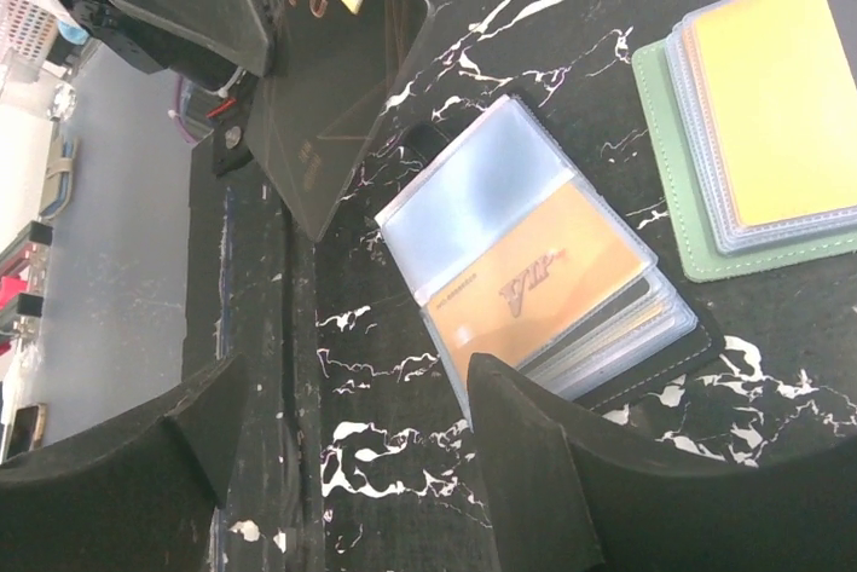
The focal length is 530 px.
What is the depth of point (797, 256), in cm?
17.2
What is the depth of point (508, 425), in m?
0.107
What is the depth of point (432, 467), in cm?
25.1
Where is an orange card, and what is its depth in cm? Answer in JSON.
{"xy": [560, 265], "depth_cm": 21.0}
